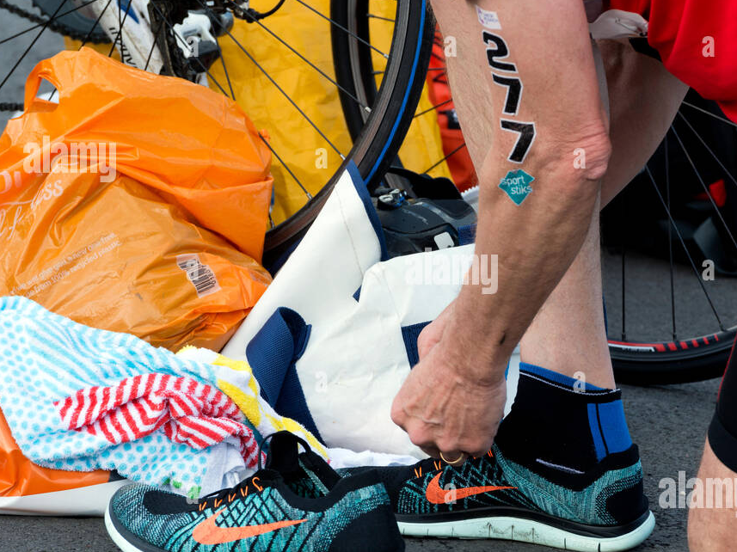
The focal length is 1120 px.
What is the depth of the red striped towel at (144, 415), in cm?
155.3
